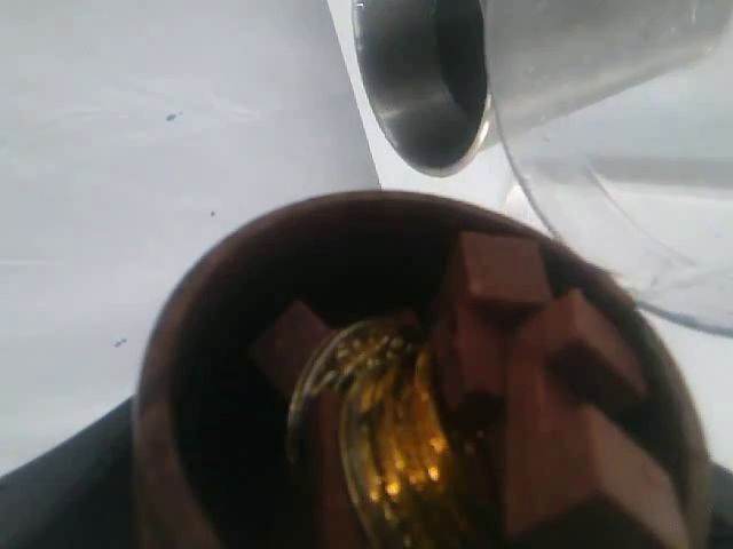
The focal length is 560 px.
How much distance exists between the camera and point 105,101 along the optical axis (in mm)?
474

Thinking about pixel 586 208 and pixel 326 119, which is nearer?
pixel 586 208

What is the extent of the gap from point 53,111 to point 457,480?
48.5 cm

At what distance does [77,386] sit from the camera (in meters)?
0.47

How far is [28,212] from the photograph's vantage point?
1.482 ft

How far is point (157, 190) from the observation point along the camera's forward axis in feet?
1.62

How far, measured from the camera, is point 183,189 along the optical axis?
0.51m

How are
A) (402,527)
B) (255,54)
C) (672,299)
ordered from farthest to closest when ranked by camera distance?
(255,54)
(672,299)
(402,527)

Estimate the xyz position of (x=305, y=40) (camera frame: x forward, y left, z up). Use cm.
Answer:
(55.4, 5.8, 20.4)

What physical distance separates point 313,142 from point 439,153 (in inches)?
14.75

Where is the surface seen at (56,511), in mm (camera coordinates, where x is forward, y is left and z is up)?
(63, 34, -29)

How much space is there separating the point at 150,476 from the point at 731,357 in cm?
28.1

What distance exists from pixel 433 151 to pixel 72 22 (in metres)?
0.40

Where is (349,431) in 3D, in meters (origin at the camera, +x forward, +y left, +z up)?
(0.076, 0.002, -0.025)

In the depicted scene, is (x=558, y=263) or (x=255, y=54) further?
(x=255, y=54)

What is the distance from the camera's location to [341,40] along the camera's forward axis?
0.57 metres

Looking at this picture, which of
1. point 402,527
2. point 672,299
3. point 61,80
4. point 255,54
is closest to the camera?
point 402,527

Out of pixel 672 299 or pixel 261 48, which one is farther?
pixel 261 48

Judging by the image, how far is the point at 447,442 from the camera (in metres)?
0.08

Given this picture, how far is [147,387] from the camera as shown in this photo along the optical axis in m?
0.07

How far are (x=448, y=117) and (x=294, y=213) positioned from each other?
136 millimetres

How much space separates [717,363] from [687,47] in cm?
15.0

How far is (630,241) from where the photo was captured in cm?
11.1
